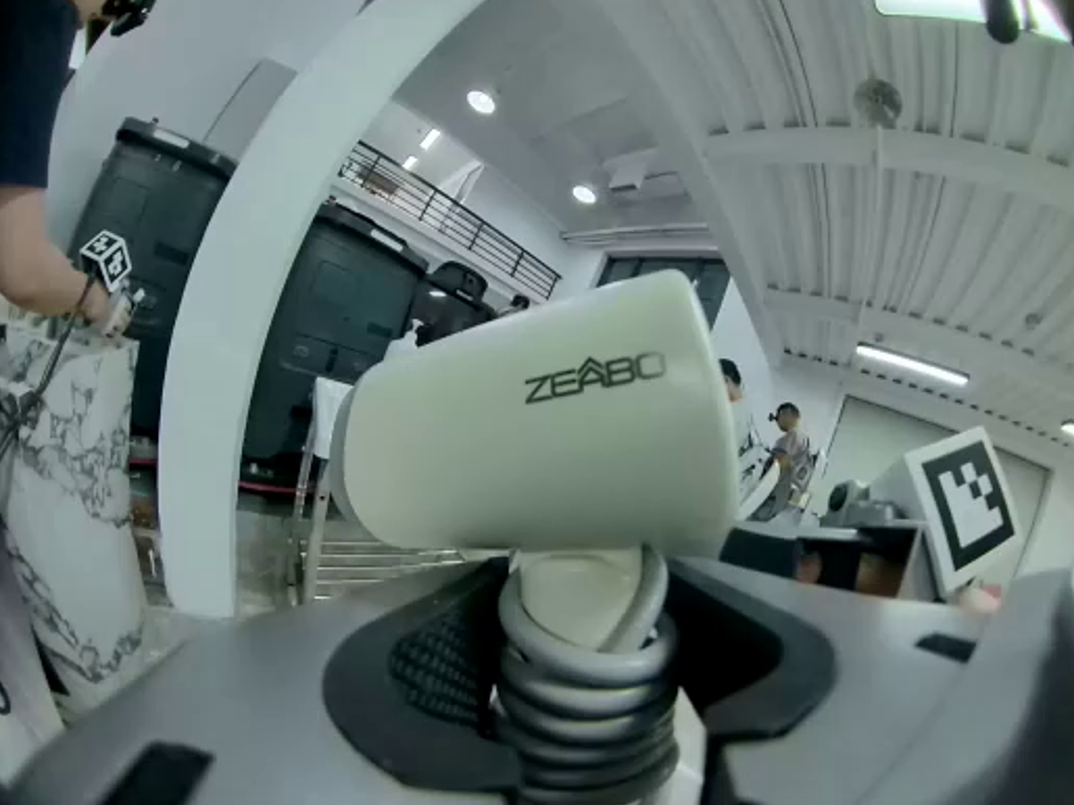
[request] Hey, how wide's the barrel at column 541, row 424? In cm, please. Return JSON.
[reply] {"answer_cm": 7.2}
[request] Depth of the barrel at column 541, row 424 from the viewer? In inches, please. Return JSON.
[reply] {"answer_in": 3.2}
